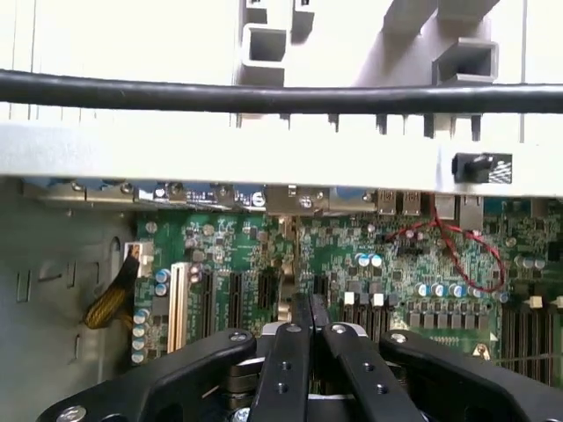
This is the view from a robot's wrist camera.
**Question:** Which lies at the greater depth: the green motherboard at 396,255 or the surface at 378,407?
**Answer:** I think the green motherboard at 396,255.

**Question:** Which of these two is further from the camera: the surface at 71,286, the surface at 29,187?
**Answer:** I'd go with the surface at 71,286.

**Question:** Could you check if the surface at 103,126 is closer to the camera than 13 centimeters? (yes/no)
**Answer:** Yes

**Question:** Let me check the distance from the surface at 378,407 to the green motherboard at 396,255.
**Answer:** Around 20 centimeters, point to point.

**Question:** Which has the lower depth value, the surface at 40,297 or the surface at 484,23?
**Answer:** Looks like the surface at 40,297.

